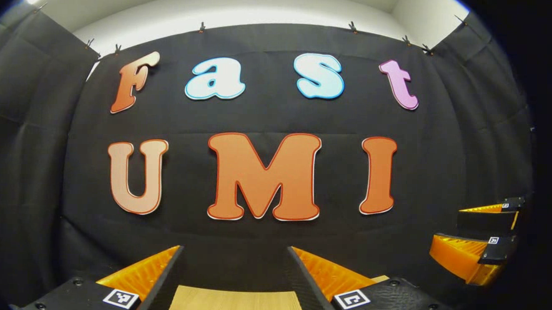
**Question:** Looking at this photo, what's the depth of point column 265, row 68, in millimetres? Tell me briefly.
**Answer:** The depth of point column 265, row 68 is 687 mm.

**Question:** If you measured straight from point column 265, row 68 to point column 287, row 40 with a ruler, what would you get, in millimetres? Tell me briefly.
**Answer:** Going straight from point column 265, row 68 to point column 287, row 40 covers 206 mm.

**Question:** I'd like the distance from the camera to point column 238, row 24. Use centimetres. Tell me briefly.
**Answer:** The camera is separated from point column 238, row 24 by 74.5 cm.

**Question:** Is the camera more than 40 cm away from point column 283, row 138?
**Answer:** yes

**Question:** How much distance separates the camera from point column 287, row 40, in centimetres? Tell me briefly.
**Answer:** Point column 287, row 40 lies at roughly 71.2 cm from the camera.

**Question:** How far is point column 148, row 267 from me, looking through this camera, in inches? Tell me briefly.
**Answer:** Measured from the camera, point column 148, row 267 is 3.3 in away.

